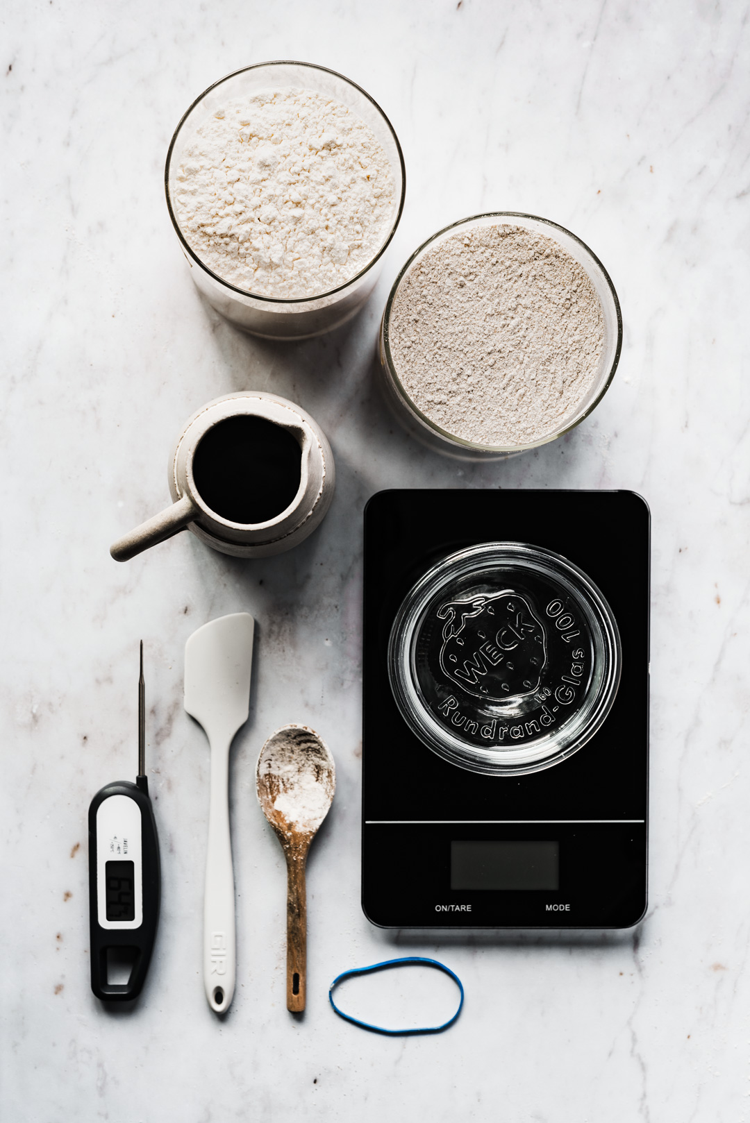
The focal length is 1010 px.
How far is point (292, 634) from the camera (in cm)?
51.9
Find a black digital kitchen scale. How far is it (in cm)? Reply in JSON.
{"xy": [504, 708], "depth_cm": 51.0}
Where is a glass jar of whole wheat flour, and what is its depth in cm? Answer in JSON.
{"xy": [499, 337], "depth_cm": 46.4}
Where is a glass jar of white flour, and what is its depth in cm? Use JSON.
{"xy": [286, 196], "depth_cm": 43.7}
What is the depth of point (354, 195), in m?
0.442
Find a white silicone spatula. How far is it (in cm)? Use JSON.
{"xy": [218, 720], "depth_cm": 51.2}
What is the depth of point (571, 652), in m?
0.508
